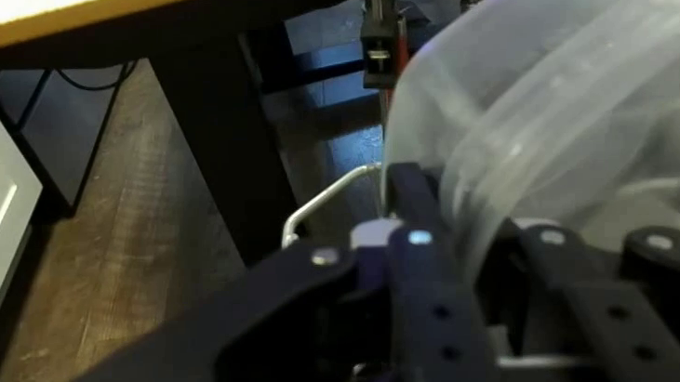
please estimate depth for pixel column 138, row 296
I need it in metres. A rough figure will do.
1.3
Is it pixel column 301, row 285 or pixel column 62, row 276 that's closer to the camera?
pixel column 301, row 285
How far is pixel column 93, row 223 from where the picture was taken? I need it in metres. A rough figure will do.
1.5
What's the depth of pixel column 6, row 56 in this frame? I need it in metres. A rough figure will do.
0.5
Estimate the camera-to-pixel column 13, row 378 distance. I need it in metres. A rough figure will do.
1.2
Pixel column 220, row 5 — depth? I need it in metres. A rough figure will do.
0.5
